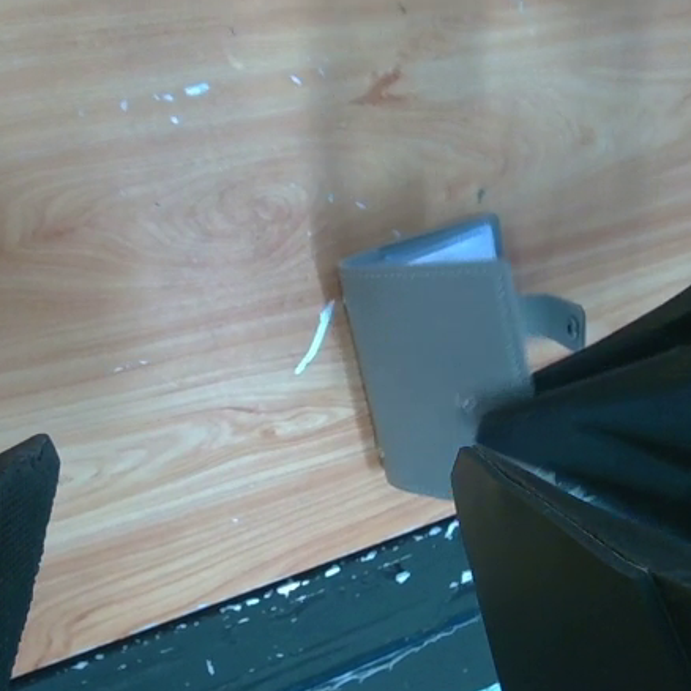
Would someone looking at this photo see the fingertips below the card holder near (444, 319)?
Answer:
Yes.
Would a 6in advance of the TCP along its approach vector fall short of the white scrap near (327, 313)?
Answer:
No.
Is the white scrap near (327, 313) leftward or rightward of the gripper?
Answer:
Right.
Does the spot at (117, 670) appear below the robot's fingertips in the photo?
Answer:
Yes.
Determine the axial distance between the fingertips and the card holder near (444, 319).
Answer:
0.09m.
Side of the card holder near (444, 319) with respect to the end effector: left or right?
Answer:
Right.
